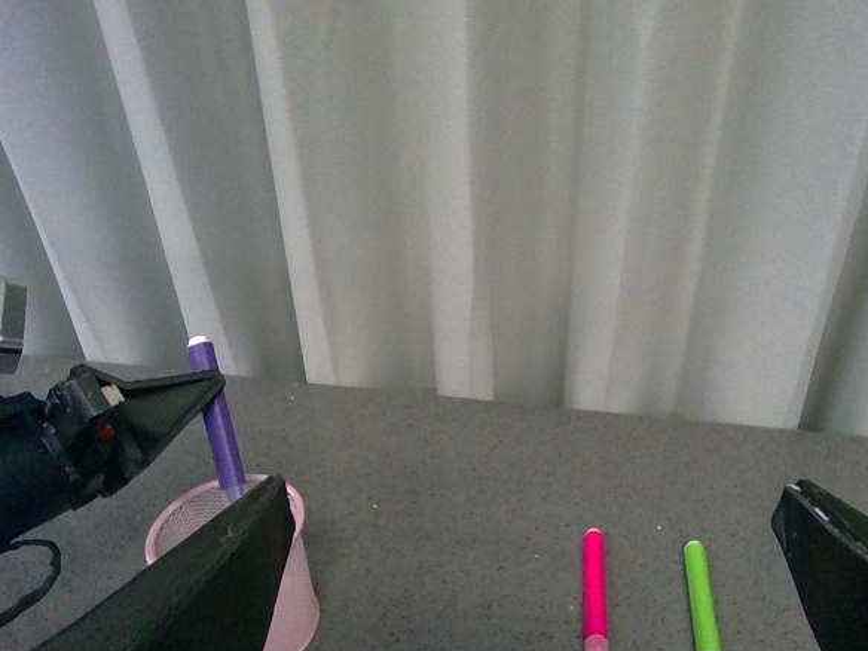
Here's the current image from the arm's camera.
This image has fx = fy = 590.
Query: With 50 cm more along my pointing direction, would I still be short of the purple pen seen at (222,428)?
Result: Nope
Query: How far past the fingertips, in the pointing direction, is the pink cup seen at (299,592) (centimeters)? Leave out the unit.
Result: 17.9
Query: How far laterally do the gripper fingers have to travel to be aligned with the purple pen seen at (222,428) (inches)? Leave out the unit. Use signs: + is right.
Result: -6.2
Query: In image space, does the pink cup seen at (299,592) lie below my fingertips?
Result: Yep
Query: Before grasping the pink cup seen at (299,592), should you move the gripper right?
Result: Nope
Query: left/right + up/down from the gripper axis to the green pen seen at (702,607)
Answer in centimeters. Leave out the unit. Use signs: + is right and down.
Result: (14.6, 27.5)
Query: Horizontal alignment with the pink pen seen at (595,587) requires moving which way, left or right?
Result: right
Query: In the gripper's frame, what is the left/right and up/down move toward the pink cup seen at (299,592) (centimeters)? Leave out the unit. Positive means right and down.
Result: (-12.2, 24.8)
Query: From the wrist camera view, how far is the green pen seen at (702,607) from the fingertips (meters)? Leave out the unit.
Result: 0.364
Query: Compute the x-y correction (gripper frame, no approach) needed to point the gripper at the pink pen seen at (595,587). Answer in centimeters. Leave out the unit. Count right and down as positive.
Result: (7.6, 27.7)
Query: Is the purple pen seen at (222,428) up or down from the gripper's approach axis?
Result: down
